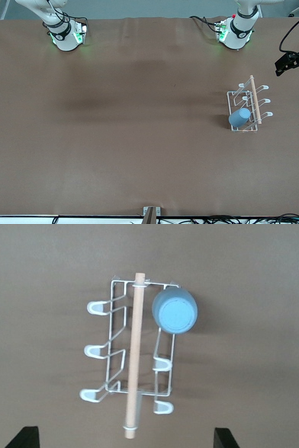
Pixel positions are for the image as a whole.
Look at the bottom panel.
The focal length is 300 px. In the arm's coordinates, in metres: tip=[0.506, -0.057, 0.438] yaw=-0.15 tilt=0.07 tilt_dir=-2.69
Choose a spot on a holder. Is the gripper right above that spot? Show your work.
Holder: at (135, 353)
Spot straight below the gripper: (153, 336)
Error right in the picture ≈ -0.019 m
Error up in the picture ≈ 0.001 m
Picture right, in the arm's axes = (cos(yaw), sin(yaw)) = (cos(-0.15), sin(-0.15)) = (0.989, -0.149)
Picture up, in the arm's axes = (-sin(yaw), cos(yaw)) = (0.149, 0.989)
Move = error right · picture right + error up · picture up = -0.019 · (0.989, -0.149) + 0.001 · (0.149, 0.989) = (-0.019, 0.004) m
Target = tip + move = (0.506, -0.057) + (-0.019, 0.004) = (0.487, -0.053) m
Length of the move = √((-0.019)² + 0.004²) = 0.019 m
Lined up (within 0.02 m)? 0.019 < 0.02, so yes
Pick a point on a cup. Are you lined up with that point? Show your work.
Cup: at (175, 309)
Spot straight below the gripper: (153, 336)
Error right in the picture ≈ 0.039 m
Error up in the picture ≈ 0.062 m
Picture right, in the arm's axes = (cos(yaw), sin(yaw)) = (cos(-0.15), sin(-0.15)) = (0.989, -0.149)
Picture up, in the arm's axes = (-sin(yaw), cos(yaw)) = (0.149, 0.989)
Move = error right · picture right + error up · picture up = 0.039 · (0.989, -0.149) + 0.062 · (0.149, 0.989) = (0.048, 0.056) m
Target = tip + move = (0.506, -0.057) + (0.048, 0.056) = (0.554, -0.001) m
Length of the move = √(0.048² + 0.056²) = 0.074 m
Lined up (within 0.02 m)? 0.074 ≥ 0.02, so no
